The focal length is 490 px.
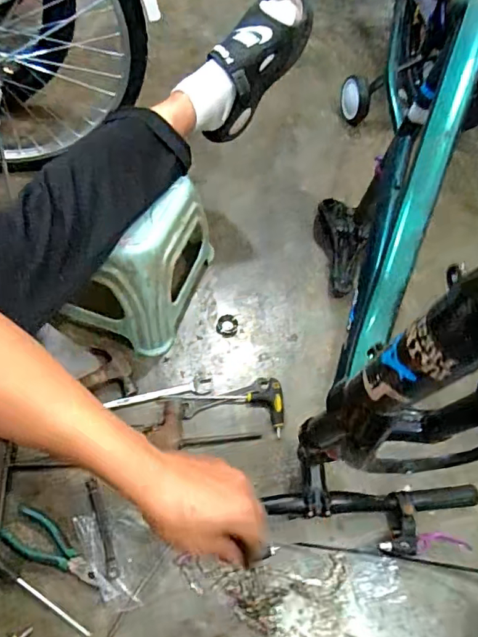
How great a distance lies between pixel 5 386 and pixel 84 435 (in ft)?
0.22

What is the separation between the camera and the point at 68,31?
31.86 inches

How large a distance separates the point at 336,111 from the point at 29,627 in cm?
127.3

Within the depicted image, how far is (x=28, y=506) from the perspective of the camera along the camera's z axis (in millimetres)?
701

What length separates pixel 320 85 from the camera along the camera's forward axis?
1315mm

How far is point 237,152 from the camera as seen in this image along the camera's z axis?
1175 mm

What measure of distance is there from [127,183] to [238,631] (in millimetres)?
644

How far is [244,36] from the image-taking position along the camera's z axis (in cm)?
78.1

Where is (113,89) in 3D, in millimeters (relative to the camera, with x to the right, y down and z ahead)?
(-243, -445, 943)

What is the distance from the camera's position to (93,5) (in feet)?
2.49

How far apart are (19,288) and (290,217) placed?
2.117ft

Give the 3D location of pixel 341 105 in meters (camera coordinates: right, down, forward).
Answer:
(0.258, -0.537, 1.240)

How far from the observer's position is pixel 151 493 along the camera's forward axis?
376mm

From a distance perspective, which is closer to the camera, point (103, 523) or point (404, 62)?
point (103, 523)

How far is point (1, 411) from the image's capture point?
1.109 ft

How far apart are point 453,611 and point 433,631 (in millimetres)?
42

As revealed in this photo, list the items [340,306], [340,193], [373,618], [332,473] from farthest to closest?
[340,193], [340,306], [332,473], [373,618]

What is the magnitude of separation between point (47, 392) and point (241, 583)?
0.48 meters

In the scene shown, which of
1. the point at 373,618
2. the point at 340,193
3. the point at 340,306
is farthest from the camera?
the point at 340,193

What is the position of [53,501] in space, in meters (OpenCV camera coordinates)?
(-0.274, 0.270, 0.708)

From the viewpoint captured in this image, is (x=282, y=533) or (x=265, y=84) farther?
(x=265, y=84)

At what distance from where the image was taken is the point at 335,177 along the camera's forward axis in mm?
1128

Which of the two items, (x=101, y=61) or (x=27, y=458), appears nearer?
(x=27, y=458)
